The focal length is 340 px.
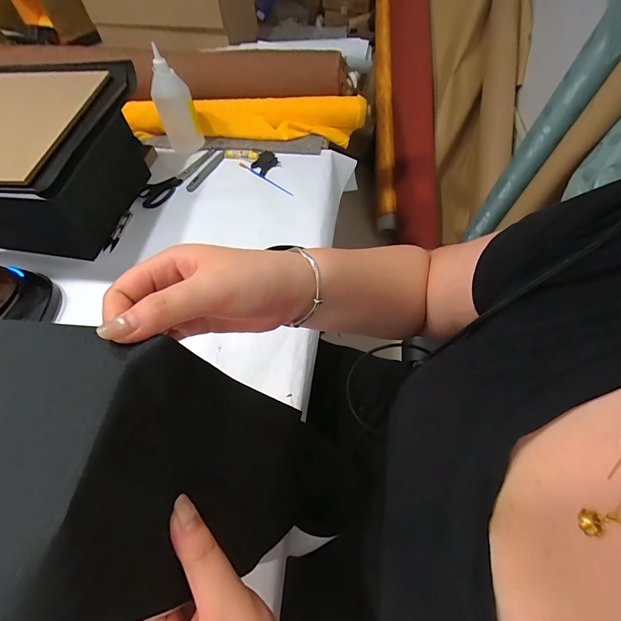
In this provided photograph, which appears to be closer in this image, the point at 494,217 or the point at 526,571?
the point at 526,571

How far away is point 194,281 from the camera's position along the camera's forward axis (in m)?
0.20

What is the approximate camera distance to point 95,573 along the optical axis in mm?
152

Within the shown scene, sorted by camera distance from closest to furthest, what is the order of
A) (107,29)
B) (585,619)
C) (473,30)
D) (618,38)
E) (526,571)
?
1. (585,619)
2. (526,571)
3. (618,38)
4. (107,29)
5. (473,30)

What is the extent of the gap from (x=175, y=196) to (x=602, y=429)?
747mm

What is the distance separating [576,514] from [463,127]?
163.5cm

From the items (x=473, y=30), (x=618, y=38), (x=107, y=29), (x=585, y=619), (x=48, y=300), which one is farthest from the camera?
(x=473, y=30)

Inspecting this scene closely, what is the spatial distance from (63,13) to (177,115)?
28.67 inches

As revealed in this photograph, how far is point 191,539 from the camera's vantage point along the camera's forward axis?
0.19 meters

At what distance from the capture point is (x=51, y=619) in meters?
0.13

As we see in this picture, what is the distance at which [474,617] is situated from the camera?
0.621ft

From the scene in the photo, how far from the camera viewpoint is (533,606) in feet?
0.56

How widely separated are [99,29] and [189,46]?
29.8 cm

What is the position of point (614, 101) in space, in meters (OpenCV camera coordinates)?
(0.651, -0.447, 0.720)

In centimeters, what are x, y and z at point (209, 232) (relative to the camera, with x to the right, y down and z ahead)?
(-20.6, -15.9, 68.5)

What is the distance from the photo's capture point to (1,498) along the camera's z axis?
0.15m

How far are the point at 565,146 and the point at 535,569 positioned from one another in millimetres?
960

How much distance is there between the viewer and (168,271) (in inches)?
8.68

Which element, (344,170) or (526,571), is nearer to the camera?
(526,571)

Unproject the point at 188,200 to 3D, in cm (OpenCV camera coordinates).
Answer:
(-25.2, -22.8, 69.8)

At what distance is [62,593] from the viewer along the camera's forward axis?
0.455ft

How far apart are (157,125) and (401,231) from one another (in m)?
1.12

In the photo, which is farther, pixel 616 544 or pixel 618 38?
pixel 618 38
